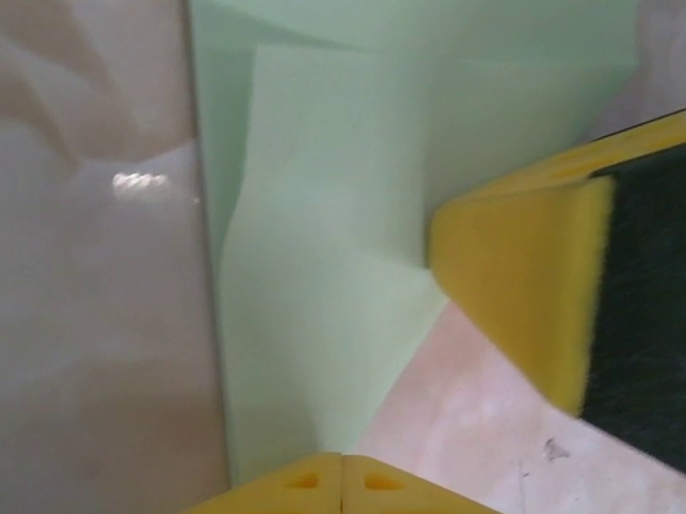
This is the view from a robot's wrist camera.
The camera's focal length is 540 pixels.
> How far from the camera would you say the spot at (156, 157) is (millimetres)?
The depth of the spot at (156, 157) is 78 millimetres.
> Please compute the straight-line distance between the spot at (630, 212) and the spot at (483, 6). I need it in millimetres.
In the real scene, the spot at (630, 212) and the spot at (483, 6) are separated by 60 millimetres, point to point.
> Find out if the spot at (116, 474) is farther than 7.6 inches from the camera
nope
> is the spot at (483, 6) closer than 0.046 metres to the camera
nope
